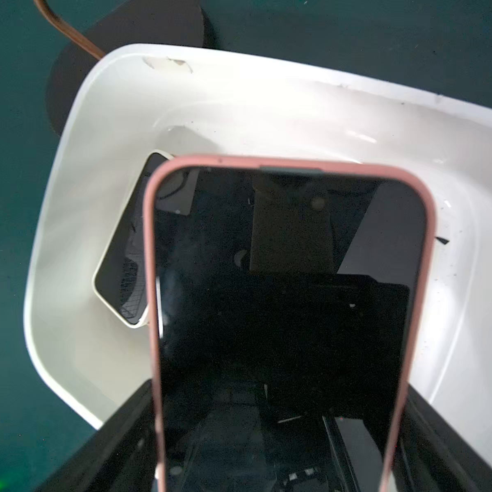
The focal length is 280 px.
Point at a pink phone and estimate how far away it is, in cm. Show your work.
Position in the image: (263, 243)
Opposite edges: (149, 323), (418, 323)
Apparent span = 418 - 149 = 269 px
Real span ≈ 7.4 cm
Distance from the camera = focal length * real span / apparent span = 280 * 7.4 / 269 = 7.7 cm
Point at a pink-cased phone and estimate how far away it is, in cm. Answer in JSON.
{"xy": [190, 161], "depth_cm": 6.9}
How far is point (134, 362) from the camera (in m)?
0.261
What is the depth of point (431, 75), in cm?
22.4
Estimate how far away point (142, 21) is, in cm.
29.4
